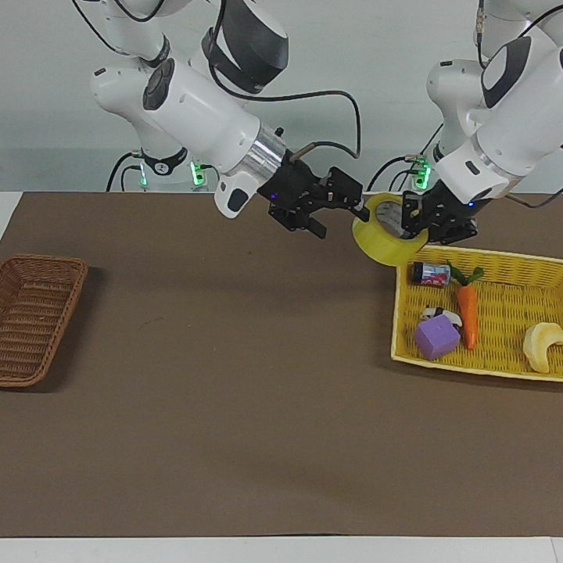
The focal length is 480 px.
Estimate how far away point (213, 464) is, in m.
0.840
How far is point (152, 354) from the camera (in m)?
0.970
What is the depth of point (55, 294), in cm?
103.7
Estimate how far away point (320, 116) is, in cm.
179.3
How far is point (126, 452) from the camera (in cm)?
85.5
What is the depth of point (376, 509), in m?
0.797
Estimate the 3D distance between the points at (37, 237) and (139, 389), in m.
0.501
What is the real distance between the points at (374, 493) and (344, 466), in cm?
6.6
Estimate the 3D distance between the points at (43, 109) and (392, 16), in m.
1.265
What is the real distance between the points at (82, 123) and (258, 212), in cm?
101.8
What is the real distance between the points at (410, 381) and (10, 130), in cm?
175.4
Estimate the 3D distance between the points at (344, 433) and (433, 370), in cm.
21.7
